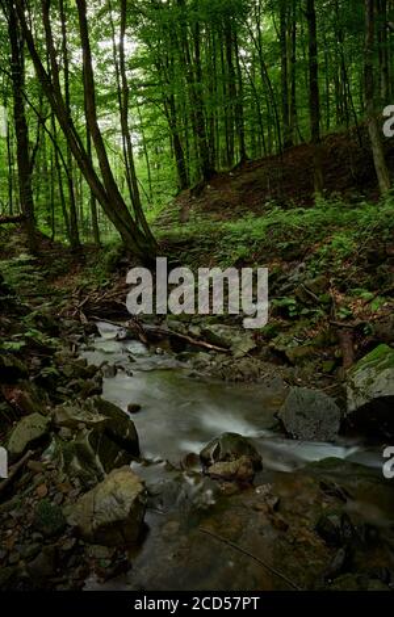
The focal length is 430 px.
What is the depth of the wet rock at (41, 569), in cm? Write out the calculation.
Endpoints: (42, 548), (42, 586)
Actual size ≈ 26.3 cm
Apparent size = 586 - 548 = 38 px
Distance from the camera = focal length * actual size / apparent size = 430 * 26.3 / 38 = 297.6 cm
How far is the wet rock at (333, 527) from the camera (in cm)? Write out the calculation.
Endpoints: (315, 528), (355, 528)
Actual size ≈ 31.8 cm
Apparent size = 355 - 315 = 40 px
Distance from the camera = focal length * actual size / apparent size = 430 * 31.8 / 40 = 341.9 cm
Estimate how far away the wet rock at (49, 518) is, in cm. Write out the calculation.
Endpoints: (48, 500), (48, 538)
Actual size ≈ 29.5 cm
Apparent size = 538 - 500 = 38 px
Distance from the camera = focal length * actual size / apparent size = 430 * 29.5 / 38 = 333.8 cm
